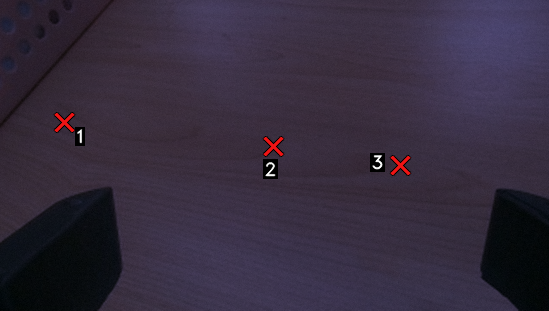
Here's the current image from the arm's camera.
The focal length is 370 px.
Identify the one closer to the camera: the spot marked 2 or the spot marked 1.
The spot marked 2.

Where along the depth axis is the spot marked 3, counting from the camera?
6.3 inches.

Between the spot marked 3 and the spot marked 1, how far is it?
7.3 inches.

